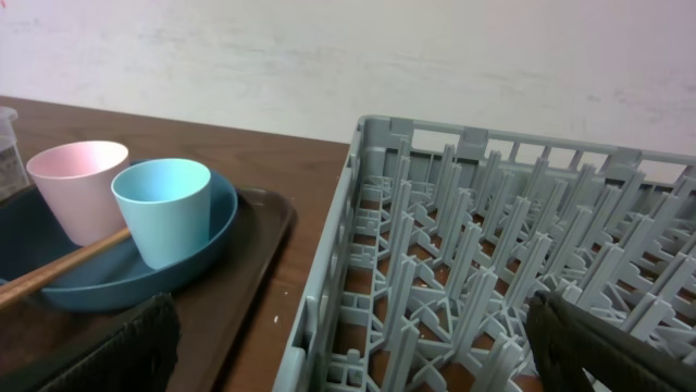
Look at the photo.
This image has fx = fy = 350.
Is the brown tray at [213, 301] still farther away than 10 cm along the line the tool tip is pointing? Yes
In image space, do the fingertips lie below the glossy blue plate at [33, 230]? Yes
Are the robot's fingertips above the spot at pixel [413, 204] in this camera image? No
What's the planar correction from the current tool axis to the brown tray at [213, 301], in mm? 113 mm to the left, then 137 mm down
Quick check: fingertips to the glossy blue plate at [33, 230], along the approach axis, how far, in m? 0.206 m
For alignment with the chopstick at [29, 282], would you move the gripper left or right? Left
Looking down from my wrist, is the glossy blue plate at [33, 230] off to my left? Yes
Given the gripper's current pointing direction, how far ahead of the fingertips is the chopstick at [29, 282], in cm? 11.1 cm
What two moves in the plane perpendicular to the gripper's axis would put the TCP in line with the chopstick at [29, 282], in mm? 207 mm to the left, then 77 mm down
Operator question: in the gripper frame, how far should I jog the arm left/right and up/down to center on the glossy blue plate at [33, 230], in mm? 289 mm to the left, then 93 mm down
